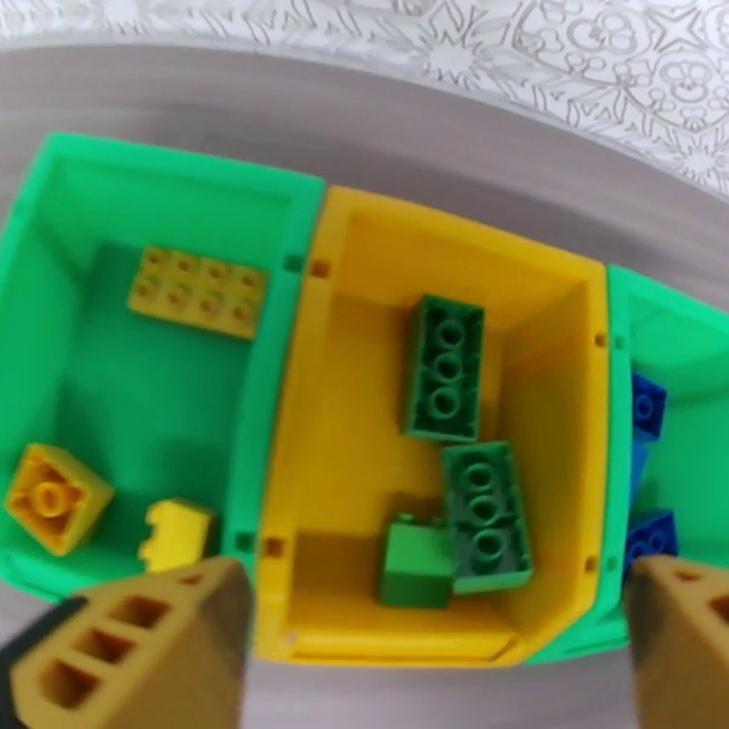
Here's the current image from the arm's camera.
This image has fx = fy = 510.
Sweeping the green lego at (440, 411) away from the yellow lego at (180, 287) means moving it which way in the image, left or right?
Right.

Sliding the green lego at (440, 411) straight sideways in the image until it meets the yellow lego at (180, 287), which direction would it travel: left or right?
Left.

